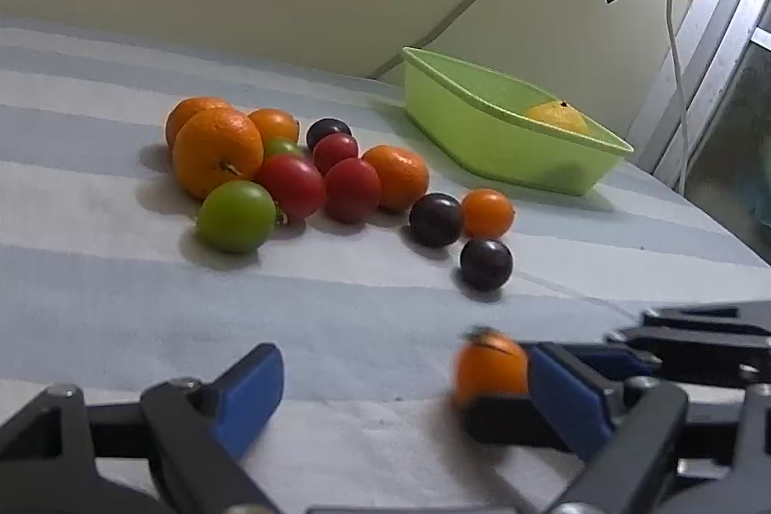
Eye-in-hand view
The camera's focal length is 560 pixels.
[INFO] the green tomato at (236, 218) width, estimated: 0.03m
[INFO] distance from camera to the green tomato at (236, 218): 0.20m
